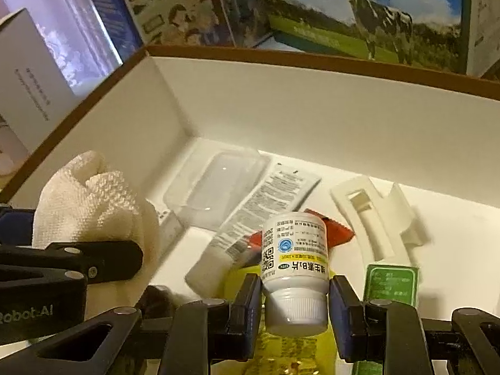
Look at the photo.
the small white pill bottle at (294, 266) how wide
roughly 0.9 in
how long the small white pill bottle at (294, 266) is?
roughly 1.8 in
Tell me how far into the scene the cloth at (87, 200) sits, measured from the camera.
roughly 6.2 in
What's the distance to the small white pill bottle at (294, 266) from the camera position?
roughly 5.4 in
